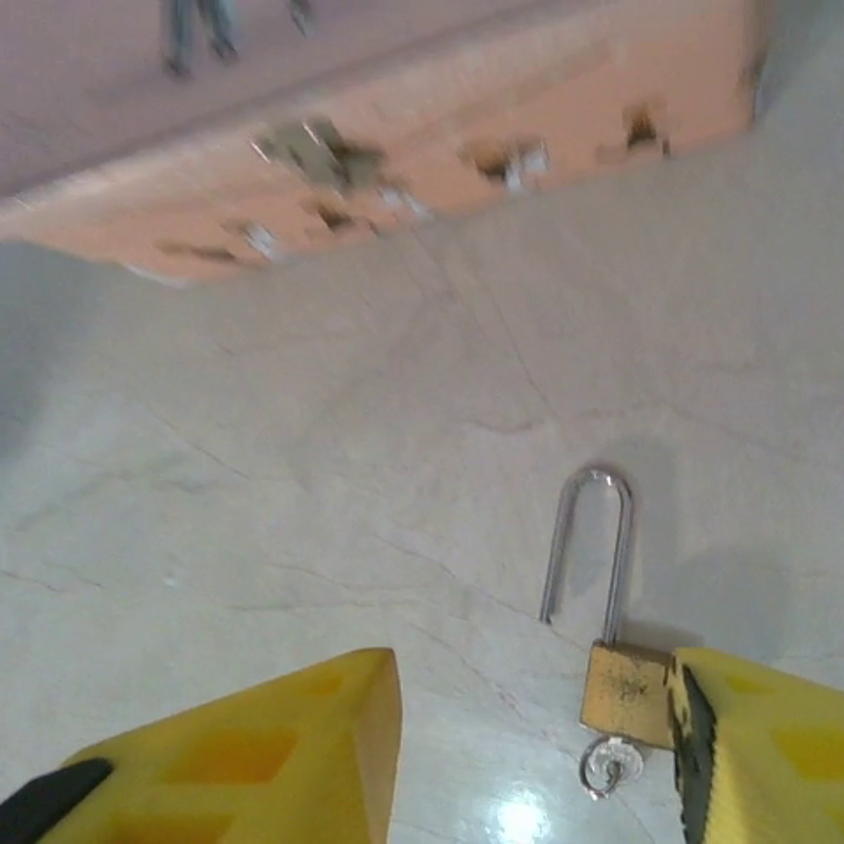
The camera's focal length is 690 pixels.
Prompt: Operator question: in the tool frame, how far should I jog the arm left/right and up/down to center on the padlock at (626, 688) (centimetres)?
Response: right by 3.0; down by 8.9

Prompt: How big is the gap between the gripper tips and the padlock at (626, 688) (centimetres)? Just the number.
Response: 12.5

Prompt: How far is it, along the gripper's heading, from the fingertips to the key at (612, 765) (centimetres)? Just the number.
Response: 8.1

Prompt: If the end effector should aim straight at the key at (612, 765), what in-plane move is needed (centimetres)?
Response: right by 2.7; down by 12.2

